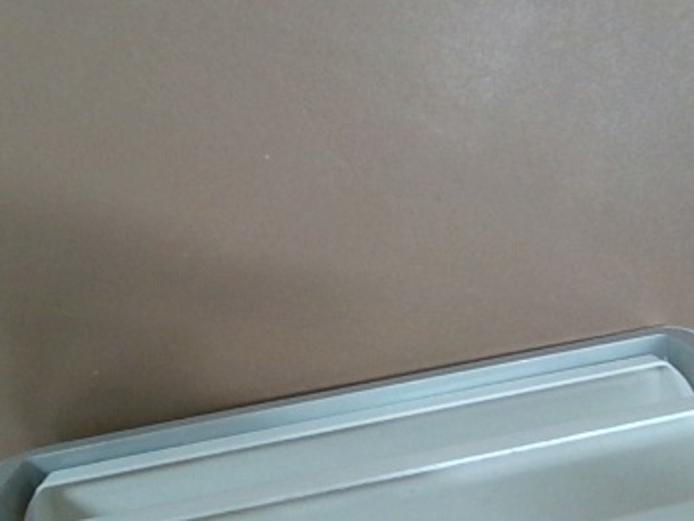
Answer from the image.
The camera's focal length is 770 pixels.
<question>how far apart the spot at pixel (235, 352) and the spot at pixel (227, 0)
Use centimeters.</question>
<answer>13.4 cm</answer>
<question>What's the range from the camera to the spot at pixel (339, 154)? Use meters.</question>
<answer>0.302 m</answer>
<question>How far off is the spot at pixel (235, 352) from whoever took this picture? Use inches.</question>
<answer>12.4 in</answer>
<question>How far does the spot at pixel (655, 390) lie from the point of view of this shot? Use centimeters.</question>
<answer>28.6 cm</answer>
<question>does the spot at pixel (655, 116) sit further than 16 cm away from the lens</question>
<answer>Yes</answer>
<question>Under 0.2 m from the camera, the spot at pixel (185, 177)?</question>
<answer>No</answer>
